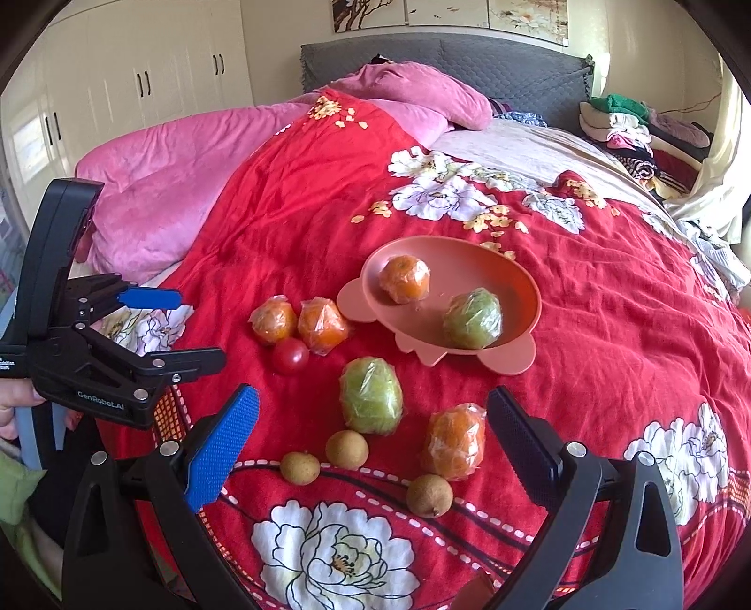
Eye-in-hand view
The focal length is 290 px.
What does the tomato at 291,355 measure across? 30 millimetres
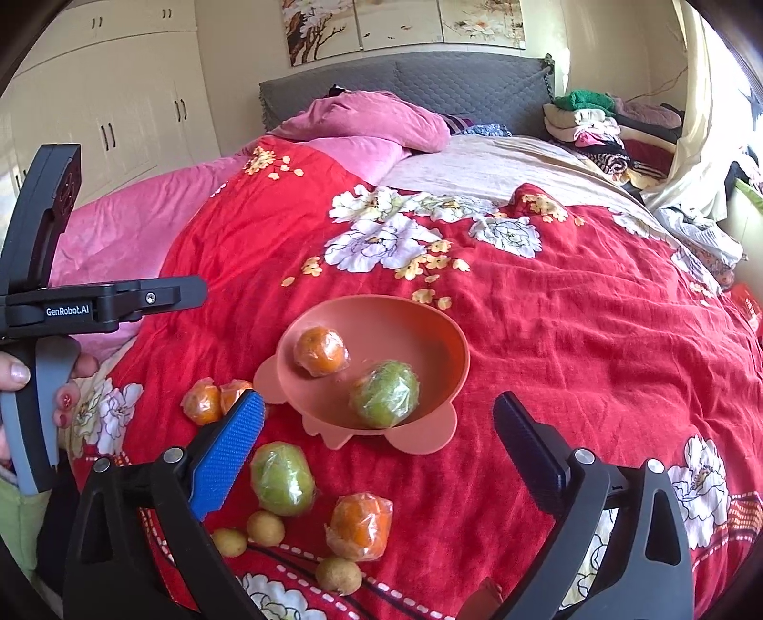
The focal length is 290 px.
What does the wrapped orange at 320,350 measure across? 42 millimetres
